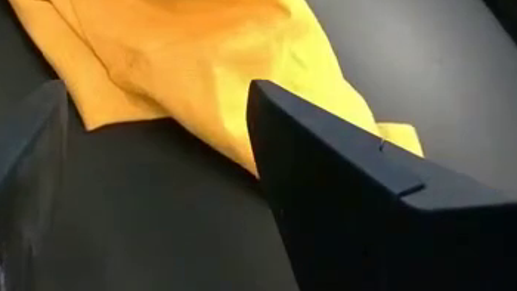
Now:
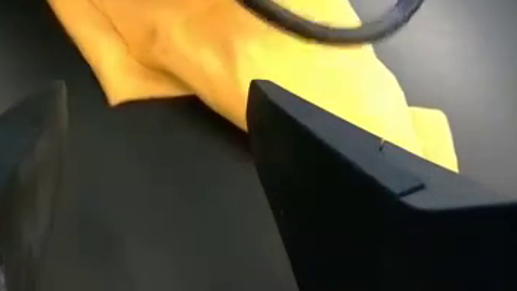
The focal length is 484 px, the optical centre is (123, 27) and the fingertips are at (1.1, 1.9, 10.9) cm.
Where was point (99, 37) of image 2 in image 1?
[76, 60]
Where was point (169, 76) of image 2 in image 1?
[147, 99]
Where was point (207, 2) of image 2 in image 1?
[186, 26]
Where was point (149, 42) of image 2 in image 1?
[128, 65]
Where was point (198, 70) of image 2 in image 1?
[177, 93]
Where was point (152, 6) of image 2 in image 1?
[131, 29]
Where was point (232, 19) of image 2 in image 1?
[212, 44]
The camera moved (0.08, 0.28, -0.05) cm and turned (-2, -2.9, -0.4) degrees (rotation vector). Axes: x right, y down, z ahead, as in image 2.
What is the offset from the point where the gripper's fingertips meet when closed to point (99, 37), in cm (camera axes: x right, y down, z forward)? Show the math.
Same point in image 1: (76, 60)
Lens distortion: small
With the camera's turn undone = (76, 60) rotated by (2, 2.9, 0.4) degrees = (101, 43)
Shift in y = 43 - 37 = 6 px, too small to triangulate
Depth by eye ≈ 26.8 cm
Right of the camera = (x - centre x) × depth / focal length = (99 - 123) × 26.8 / 484 = -1.3 cm
Down from the camera = (y - centre y) × depth / focal length = (37 - 27) × 26.8 / 484 = 0.6 cm
From the fingertips = (right, down, depth) - fingertips = (-1.3, 0.6, 26.8) - (1.1, 1.9, 10.9) = (-2.4, -1.3, 15.9) cm
Is that point where the fingertips would close? no
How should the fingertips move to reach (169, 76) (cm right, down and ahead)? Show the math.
Same point in image 1: (147, 99)
Lens distortion: small
With the camera's turn undone = (147, 99) rotated by (2, 2.9, 0.4) degrees = (171, 82)
Shift in y = 82 - 76 = 6 px, too small to triangulate
Depth by eye ≈ 27.4 cm
Right of the camera = (x - centre x) × depth / focal length = (169 - 123) × 27.4 / 484 = 2.6 cm
Down from the camera = (y - centre y) × depth / focal length = (76 - 27) × 27.4 / 484 = 2.8 cm
From the fingertips = (right, down, depth) - fingertips = (2.6, 2.8, 27.4) - (1.1, 1.9, 10.9) = (1.5, 0.9, 16.5) cm
Is that point where the fingertips would close? no
